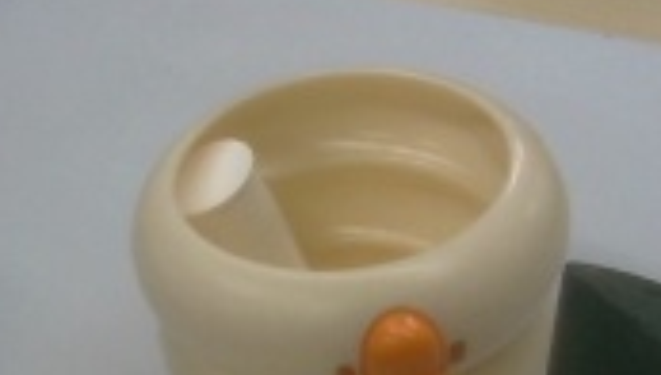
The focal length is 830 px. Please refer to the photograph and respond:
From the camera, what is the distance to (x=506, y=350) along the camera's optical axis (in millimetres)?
186

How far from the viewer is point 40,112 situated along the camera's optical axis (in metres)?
0.427

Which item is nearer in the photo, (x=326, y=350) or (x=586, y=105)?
(x=326, y=350)

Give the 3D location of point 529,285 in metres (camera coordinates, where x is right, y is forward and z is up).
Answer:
(0.040, 0.180, -0.020)

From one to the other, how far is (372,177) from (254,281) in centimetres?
9.0

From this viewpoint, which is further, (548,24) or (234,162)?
(548,24)

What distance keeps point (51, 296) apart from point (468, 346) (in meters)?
0.198

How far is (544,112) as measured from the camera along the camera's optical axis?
15.28 inches

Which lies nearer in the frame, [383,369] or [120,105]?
[383,369]

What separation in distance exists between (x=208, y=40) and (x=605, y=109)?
0.690 ft

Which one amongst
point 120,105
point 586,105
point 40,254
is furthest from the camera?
point 120,105

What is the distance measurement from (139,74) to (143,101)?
0.028 meters

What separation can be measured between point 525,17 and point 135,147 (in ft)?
0.789

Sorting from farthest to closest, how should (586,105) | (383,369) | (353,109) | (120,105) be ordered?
(120,105) > (586,105) > (353,109) > (383,369)

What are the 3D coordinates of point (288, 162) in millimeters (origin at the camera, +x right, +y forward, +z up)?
(-13, 246, 7)

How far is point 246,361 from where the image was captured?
0.573 ft

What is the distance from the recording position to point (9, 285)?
0.322 m

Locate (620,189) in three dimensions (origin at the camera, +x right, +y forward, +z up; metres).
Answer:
(0.109, 0.344, -0.002)

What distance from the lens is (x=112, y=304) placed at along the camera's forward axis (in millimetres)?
310

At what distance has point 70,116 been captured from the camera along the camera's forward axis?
0.422 meters

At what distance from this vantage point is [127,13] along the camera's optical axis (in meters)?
0.508

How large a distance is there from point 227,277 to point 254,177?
46mm

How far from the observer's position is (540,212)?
18.6cm
